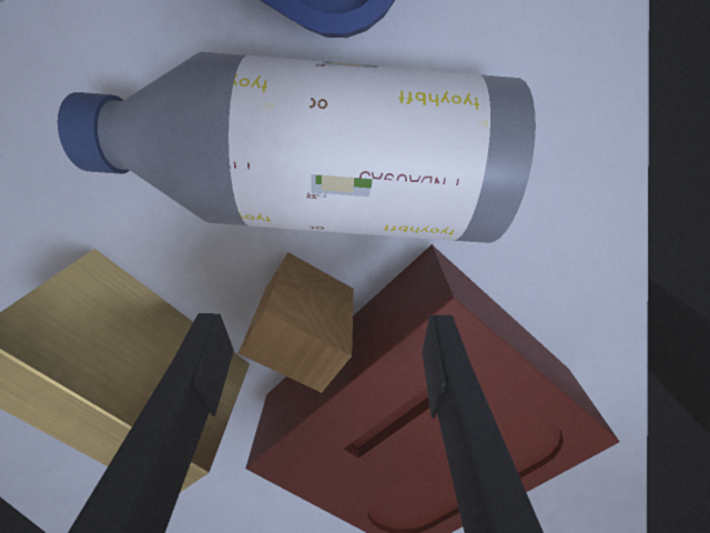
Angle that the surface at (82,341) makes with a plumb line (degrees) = 0 deg
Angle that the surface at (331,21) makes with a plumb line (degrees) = 90 deg
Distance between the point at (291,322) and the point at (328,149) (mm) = 76 mm
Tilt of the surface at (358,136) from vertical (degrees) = 70 deg
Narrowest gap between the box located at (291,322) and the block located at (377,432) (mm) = 8 mm
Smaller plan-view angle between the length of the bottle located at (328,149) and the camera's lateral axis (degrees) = 4 deg
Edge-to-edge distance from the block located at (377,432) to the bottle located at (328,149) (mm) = 19 mm
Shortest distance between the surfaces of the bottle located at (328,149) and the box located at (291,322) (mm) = 29 mm
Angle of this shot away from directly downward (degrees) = 27 deg
